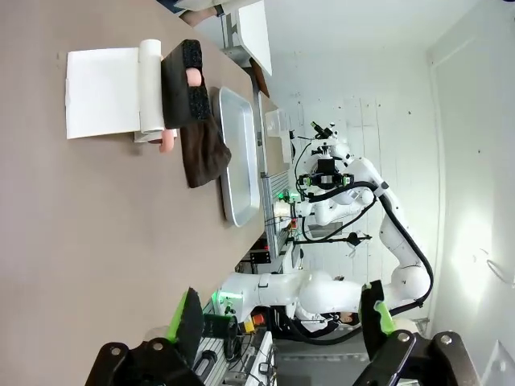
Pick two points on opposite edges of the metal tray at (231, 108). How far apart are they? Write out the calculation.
Actual size ≈ 36.9 cm
Edge pixels: (230, 90), (245, 223)
Apparent size = √((245 − 230)² + (223 − 90)²) = 134 px
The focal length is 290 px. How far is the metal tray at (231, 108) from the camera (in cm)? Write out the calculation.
Depth = focal length × actual size ÷ apparent size = 290 × 36.9 ÷ 134 = 79.9 cm
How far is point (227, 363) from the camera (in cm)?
100.6
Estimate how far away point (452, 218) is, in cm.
306.4
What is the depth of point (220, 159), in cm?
64.0
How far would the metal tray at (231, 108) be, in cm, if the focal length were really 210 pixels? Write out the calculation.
Depth = focal length × actual size ÷ apparent size = 210 × 36.9 ÷ 134 = 57.8 cm
